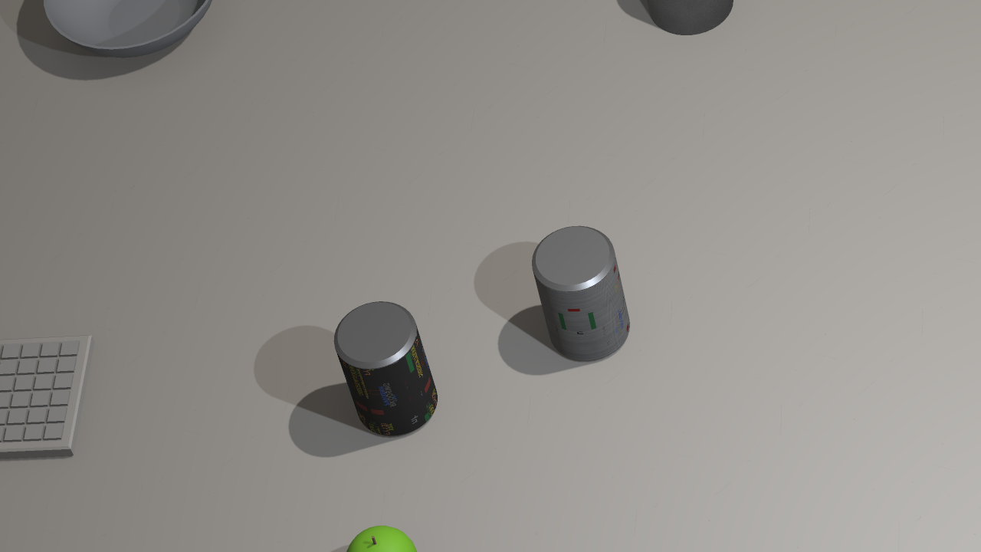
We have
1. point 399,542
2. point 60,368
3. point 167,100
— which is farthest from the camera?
point 167,100

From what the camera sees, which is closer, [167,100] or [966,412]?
[966,412]

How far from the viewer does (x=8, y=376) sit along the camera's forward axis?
2.854 m

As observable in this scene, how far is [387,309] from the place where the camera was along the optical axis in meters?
2.702

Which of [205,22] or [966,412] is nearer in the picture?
[966,412]

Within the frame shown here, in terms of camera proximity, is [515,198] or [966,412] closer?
[966,412]

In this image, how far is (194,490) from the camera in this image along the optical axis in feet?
9.032

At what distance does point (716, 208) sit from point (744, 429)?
0.256 meters

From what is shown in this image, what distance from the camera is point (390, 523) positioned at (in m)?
2.694

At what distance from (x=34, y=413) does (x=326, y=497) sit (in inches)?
11.72

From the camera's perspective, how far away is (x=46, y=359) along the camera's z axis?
9.365 feet

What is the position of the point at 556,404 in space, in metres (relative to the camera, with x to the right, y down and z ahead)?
(0.059, 0.115, 2.744)

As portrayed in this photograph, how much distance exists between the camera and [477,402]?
9.058ft

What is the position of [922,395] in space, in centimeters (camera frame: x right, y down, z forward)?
(37.8, 10.4, 268.3)

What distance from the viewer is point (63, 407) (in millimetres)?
2816

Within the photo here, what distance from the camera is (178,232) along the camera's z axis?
2.948 metres

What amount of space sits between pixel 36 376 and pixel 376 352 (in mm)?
364

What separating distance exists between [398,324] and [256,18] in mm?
542

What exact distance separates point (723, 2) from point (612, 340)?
1.358ft

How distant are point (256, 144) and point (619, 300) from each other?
1.518 ft

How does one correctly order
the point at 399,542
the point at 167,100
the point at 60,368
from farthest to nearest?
the point at 167,100
the point at 60,368
the point at 399,542

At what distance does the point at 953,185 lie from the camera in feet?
9.263

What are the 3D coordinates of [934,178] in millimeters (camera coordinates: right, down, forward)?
(410, -90, 2832)
